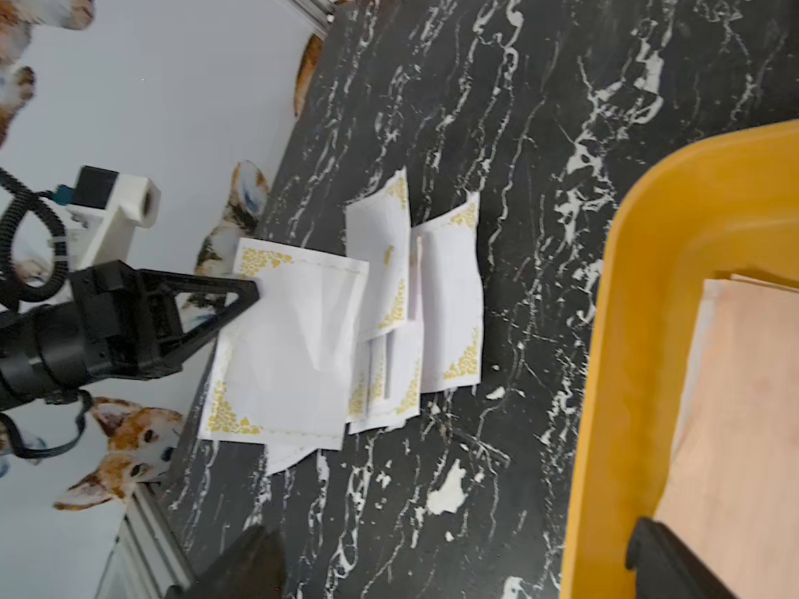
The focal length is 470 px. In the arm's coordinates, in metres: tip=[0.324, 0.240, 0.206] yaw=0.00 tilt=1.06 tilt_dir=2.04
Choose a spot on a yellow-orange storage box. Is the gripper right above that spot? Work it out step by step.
Yellow-orange storage box: pixel (604, 362)
Where the gripper would land: (706, 529)
Offset right in the image ≈ -0.017 m
Offset up in the image ≈ 0.067 m
Image right, in the arm's axes = (cos(yaw), sin(yaw)) = (cos(0.00), sin(0.00)) = (1.000, 0.000)
Image up, in the arm's axes = (-sin(yaw), cos(yaw)) = (0.000, 1.000)
Move = offset right · image right + offset up · image up = -0.017 · (1.000, 0.000) + 0.067 · (0.000, 1.000) = (-0.017, 0.067) m
New position = tip + move = (0.324, 0.240) + (-0.017, 0.067) = (0.307, 0.307) m
Distance to move = √((-0.017)² + 0.067²) = 0.069 m
Lined up (within 0.02 m)? 0.069 ≥ 0.02, so no
